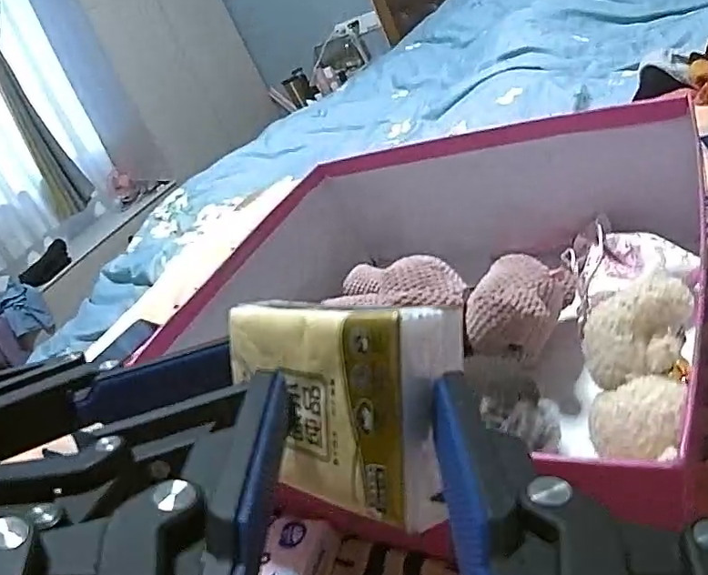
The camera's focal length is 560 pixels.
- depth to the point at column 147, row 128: 2.50 meters
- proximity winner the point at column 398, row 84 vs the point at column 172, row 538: The point at column 172, row 538
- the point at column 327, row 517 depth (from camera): 0.27 meters
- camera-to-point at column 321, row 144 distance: 1.40 meters
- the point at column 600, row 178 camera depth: 0.33 meters
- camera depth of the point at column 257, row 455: 0.09 meters
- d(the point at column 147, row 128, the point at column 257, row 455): 2.72 meters
